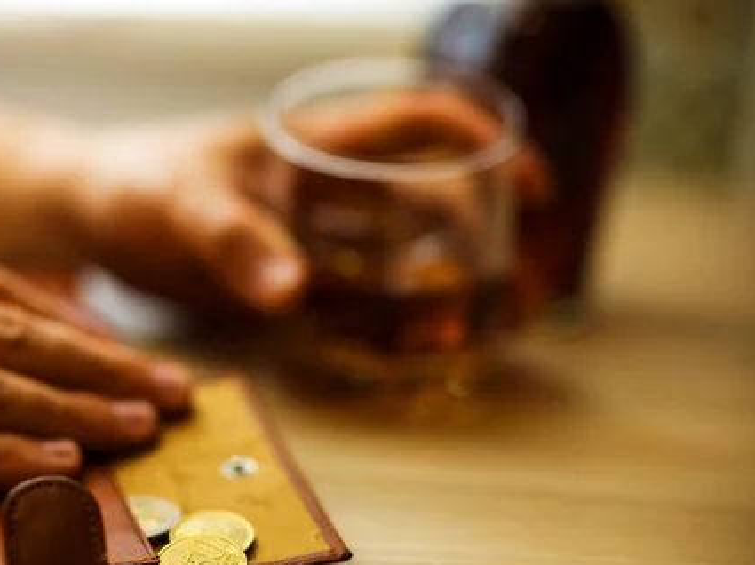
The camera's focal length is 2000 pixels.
How long do you think the glass tumbler is?
105 mm
I'm wondering whether the glass tumbler is less wide than 30 mm. Write 1 for yes and 0 for no.
0
I'd like the distance from the camera to the brown leather wallet.
503 mm
I want to know how far the glass tumbler is from the camera.
641 mm
